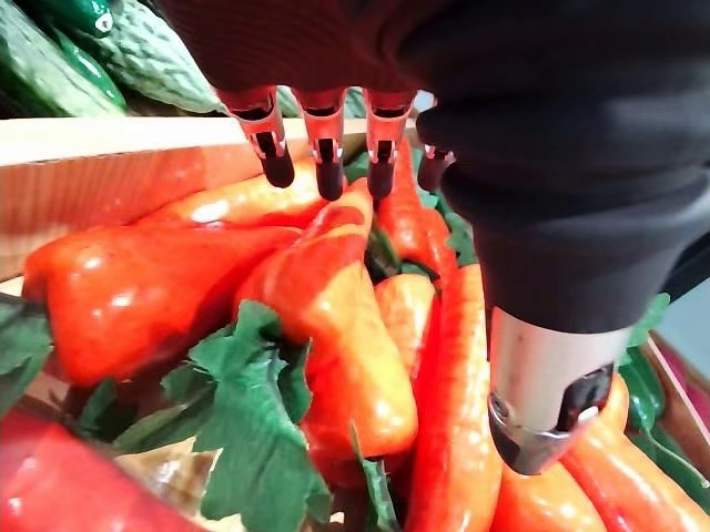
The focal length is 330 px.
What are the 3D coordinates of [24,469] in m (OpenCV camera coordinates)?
(-0.092, 0.052, 0.088)

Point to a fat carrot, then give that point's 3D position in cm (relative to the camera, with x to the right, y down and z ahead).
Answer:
(333, 320), at (-1.1, 1.6, 12.2)

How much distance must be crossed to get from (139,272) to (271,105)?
0.073 m

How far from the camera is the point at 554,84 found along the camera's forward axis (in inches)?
1.77

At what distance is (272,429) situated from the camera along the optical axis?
0.099m

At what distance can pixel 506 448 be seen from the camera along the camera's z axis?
85mm

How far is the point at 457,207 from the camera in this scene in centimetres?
6.6

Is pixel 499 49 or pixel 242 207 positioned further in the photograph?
pixel 242 207

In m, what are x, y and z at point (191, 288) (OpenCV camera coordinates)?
(-0.066, 0.005, 0.127)

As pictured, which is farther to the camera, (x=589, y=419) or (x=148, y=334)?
(x=148, y=334)

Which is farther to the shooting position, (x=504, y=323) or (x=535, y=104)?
(x=504, y=323)

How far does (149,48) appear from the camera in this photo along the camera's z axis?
18.6cm

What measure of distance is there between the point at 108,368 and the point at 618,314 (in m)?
0.141

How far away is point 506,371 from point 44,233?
0.544 ft

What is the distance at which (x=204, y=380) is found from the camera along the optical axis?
110 mm

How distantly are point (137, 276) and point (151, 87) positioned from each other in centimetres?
14.7

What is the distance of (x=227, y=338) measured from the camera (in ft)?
0.355

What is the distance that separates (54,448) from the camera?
9.5 centimetres
